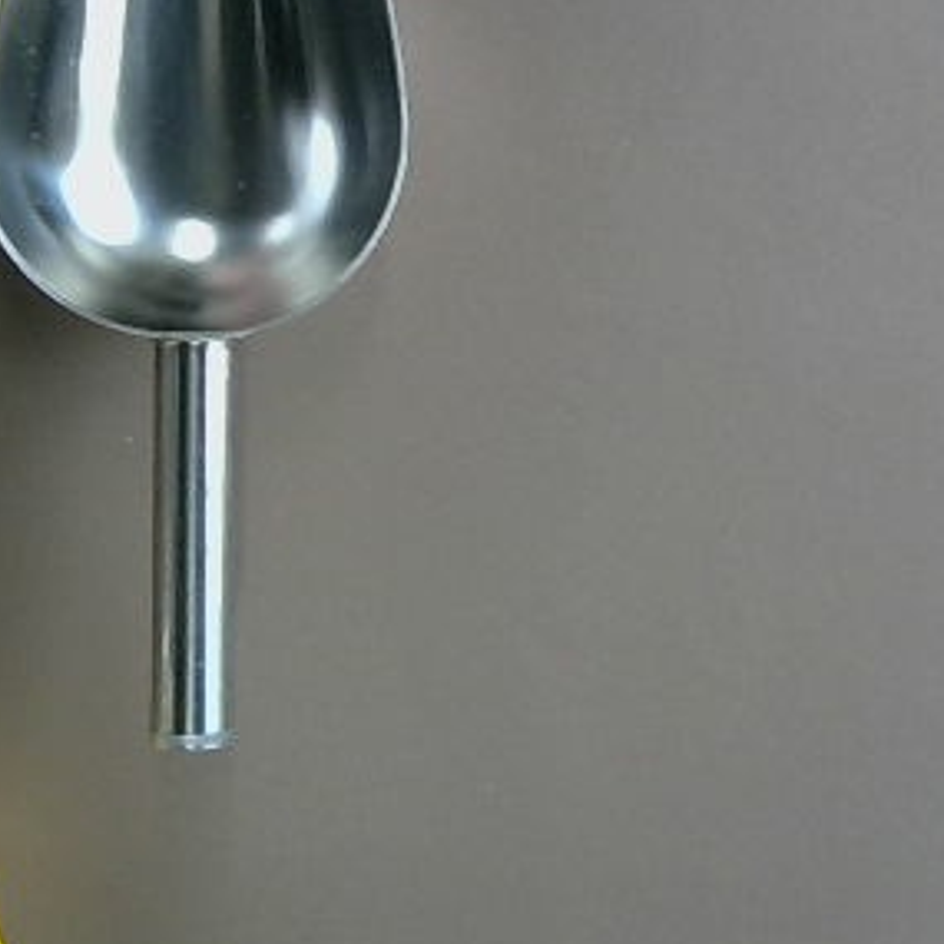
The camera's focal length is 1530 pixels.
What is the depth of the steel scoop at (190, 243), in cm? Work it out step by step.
Actual size ≈ 8.3 cm
Edges: (1, 243), (372, 243)
Size in the image = 372 - 1 = 371 px
Distance = focal length × actual size / size in the image = 1530 × 8.3 / 371 = 34.2 cm
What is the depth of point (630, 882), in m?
0.43
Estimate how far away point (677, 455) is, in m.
0.42
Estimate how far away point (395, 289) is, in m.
0.40
